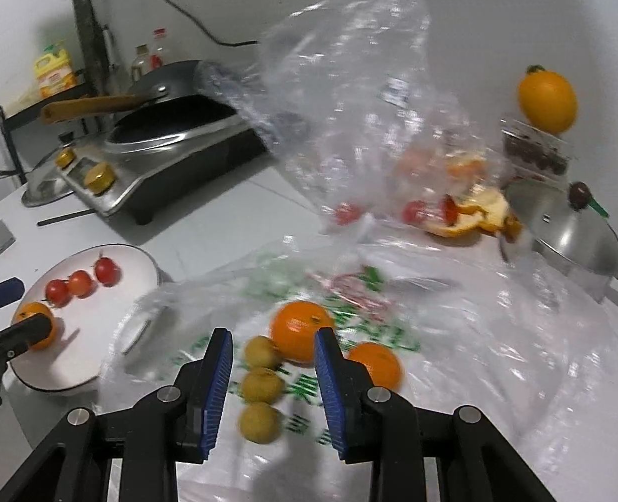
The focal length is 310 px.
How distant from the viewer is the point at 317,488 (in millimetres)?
146

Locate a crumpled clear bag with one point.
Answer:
(352, 103)

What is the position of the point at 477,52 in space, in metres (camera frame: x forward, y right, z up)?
(0.387, 0.301, 0.334)

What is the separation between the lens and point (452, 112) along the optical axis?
0.341 meters

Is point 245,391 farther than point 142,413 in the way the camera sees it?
Yes

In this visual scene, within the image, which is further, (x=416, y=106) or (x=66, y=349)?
(x=416, y=106)

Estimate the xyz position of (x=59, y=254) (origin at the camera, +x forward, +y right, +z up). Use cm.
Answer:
(32.4, -34.3, -0.4)

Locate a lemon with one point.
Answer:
(547,98)

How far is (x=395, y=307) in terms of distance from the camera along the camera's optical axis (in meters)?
0.220

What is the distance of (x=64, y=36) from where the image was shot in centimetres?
66.3

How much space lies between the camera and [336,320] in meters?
0.248

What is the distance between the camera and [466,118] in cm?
34.4

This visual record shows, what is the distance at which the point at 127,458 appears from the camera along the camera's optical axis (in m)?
0.048

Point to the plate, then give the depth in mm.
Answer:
(126, 263), 277 mm

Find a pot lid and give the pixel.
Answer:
(577,233)

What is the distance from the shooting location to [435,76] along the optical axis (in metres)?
0.455

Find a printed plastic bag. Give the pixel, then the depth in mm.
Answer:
(451, 357), 201 mm

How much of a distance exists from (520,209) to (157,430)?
337 mm

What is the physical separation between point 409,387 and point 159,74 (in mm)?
604

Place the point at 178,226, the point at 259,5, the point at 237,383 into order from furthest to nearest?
the point at 259,5 → the point at 178,226 → the point at 237,383

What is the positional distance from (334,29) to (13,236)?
2.029 feet

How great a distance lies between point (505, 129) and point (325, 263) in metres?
0.377
